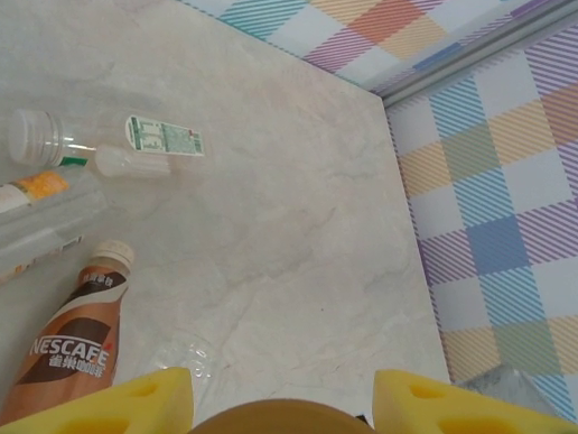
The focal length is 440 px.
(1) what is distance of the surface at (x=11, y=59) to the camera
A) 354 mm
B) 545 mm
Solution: A
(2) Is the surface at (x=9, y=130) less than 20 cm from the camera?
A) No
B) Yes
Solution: A
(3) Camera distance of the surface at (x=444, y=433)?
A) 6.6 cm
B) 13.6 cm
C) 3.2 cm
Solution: A
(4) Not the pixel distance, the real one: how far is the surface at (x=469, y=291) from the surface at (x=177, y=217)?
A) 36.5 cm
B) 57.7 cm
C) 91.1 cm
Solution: B
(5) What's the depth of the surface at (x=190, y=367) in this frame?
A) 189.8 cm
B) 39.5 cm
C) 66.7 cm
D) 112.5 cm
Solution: B
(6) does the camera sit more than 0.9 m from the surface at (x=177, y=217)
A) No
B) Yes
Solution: A
